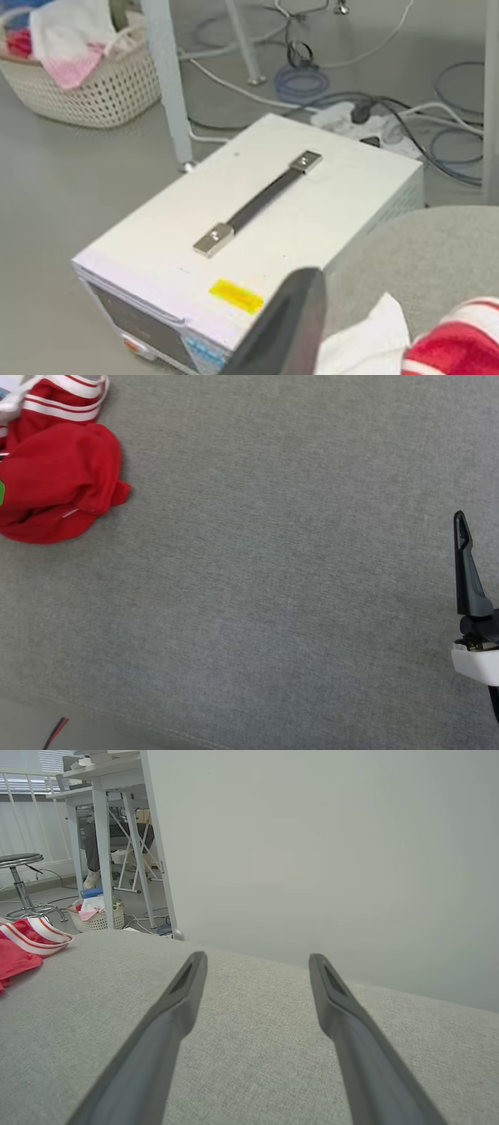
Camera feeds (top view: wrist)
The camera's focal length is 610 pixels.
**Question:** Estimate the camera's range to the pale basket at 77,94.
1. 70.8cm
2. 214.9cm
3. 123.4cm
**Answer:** 3.

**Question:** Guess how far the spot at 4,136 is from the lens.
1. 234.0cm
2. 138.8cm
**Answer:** 2.

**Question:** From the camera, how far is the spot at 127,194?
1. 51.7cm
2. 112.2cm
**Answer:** 2.

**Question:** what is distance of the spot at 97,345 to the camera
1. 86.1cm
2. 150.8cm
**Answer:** 1.

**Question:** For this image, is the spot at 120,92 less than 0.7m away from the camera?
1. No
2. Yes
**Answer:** 1.

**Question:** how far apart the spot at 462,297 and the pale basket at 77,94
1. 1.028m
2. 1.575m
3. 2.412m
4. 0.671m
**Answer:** 1.

